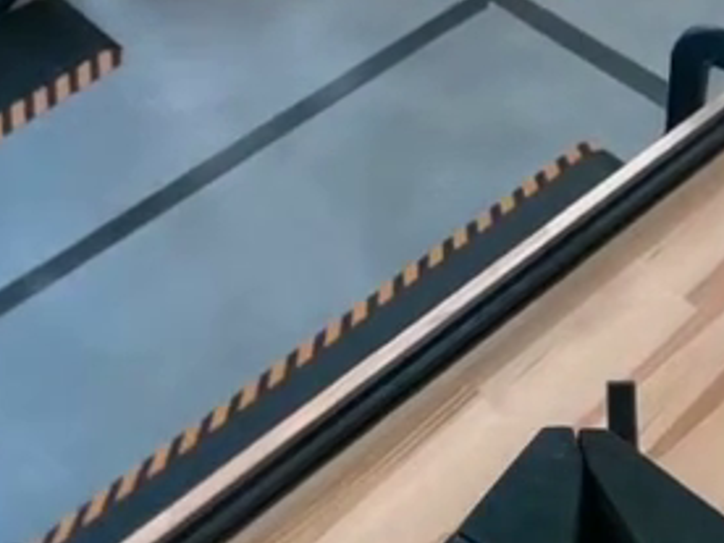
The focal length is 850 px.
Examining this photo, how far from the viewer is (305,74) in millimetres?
2240

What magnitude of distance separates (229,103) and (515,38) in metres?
0.74

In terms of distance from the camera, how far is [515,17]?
2202 mm

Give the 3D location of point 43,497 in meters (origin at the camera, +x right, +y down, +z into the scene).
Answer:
(-0.571, 0.414, 1.639)

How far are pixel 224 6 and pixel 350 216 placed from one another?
37.38 inches

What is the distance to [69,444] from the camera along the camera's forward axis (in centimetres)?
169.6

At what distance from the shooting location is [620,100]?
1.92 meters

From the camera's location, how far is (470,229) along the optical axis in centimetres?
178.3

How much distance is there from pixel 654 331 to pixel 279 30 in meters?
2.02

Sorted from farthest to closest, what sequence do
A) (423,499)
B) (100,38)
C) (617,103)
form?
(100,38) > (617,103) > (423,499)

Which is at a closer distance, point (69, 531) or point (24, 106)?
point (69, 531)

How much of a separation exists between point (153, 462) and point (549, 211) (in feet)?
3.01

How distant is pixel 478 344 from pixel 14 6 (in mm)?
2569

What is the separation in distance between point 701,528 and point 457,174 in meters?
1.85

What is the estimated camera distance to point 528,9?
7.264 feet

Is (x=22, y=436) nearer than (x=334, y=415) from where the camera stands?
No

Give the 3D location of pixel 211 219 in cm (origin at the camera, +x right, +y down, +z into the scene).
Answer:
(-32.5, -11.4, 199.1)

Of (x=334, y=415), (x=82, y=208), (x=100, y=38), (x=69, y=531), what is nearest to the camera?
(x=334, y=415)

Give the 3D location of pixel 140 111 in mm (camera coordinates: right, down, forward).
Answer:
(-545, -400, 2294)

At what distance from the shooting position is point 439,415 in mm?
537

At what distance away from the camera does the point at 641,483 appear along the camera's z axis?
0.08 metres

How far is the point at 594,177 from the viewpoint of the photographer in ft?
5.86

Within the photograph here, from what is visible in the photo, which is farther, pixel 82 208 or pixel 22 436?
pixel 82 208
